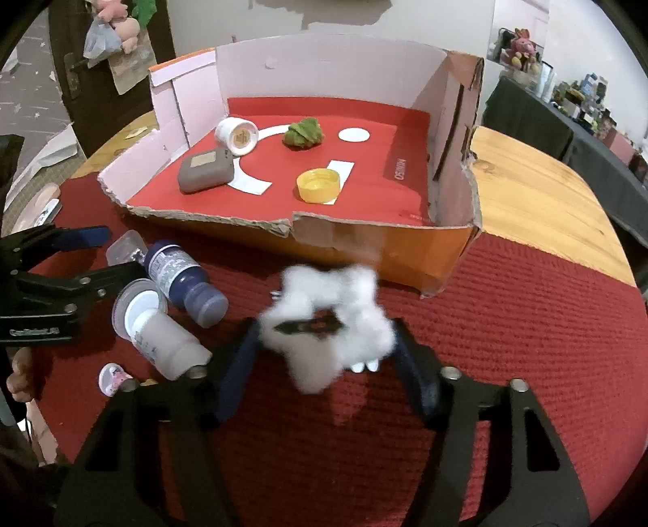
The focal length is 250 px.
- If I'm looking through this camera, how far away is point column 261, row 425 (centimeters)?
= 9.4
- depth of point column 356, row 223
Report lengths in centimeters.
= 8.7
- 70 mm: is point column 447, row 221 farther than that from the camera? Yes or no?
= Yes.
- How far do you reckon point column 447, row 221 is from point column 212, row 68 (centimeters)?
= 31.8
